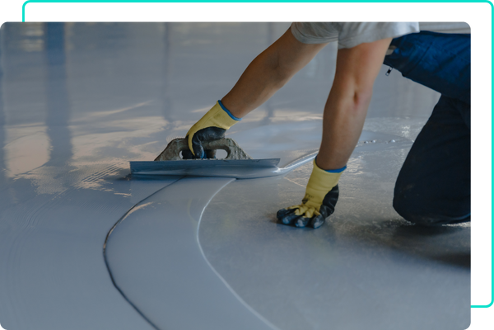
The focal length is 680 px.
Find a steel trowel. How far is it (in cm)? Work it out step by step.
Location: (201, 166)
Edge pixels: (130, 162), (278, 159)
Apparent size = √((278 - 130)² + (162 - 159)²) = 148 px
True size ≈ 50.1 cm
Distance from the camera = focal length × true size / apparent size = 680 × 50.1 / 148 = 230.2 cm
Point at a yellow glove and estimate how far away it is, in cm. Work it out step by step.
Location: (314, 200)
Edge pixels: (294, 224), (344, 167)
Apparent size = √((344 - 294)² + (224 - 167)²) = 76 px
True size ≈ 21.8 cm
Distance from the camera = focal length × true size / apparent size = 680 × 21.8 / 76 = 195.1 cm
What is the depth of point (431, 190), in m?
1.90
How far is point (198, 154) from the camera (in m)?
2.31
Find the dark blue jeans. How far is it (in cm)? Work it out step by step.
Location: (440, 134)
Edge pixels: (437, 33), (437, 224)
Apparent size = 224 - 33 = 191 px
True size ≈ 52.7 cm
Distance from the camera = focal length × true size / apparent size = 680 × 52.7 / 191 = 187.6 cm
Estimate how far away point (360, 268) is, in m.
1.69
